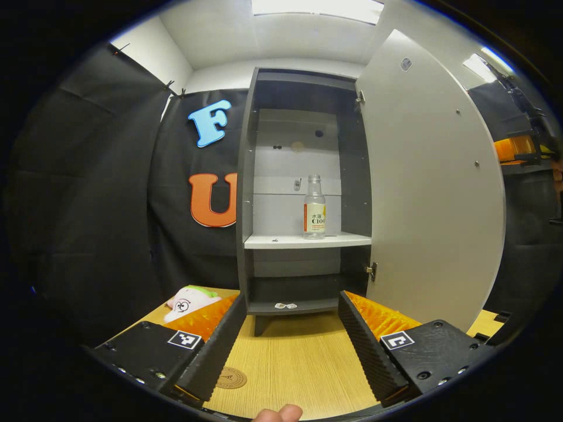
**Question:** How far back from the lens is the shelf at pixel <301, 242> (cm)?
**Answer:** 42.0 cm.

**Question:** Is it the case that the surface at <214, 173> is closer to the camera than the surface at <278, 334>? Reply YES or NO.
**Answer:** NO.

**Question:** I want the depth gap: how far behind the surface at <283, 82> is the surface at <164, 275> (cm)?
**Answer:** 34.5 cm.

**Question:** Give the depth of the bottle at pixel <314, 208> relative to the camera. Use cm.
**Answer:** 49.4 cm.

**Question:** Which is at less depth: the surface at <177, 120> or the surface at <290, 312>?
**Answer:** The surface at <290, 312>.

